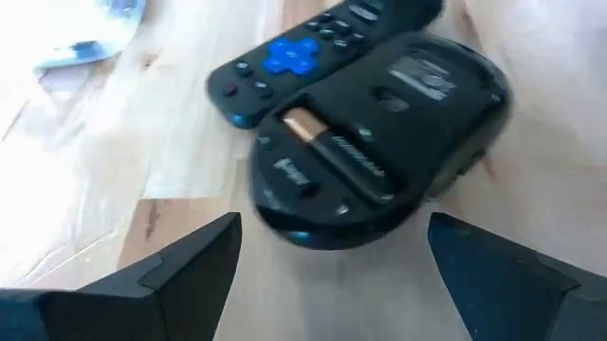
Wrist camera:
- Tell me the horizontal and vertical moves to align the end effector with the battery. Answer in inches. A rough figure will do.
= left by 0, up by 1
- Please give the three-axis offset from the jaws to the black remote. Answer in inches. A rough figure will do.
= left by 0, up by 2, forward by 3
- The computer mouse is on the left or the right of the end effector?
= right
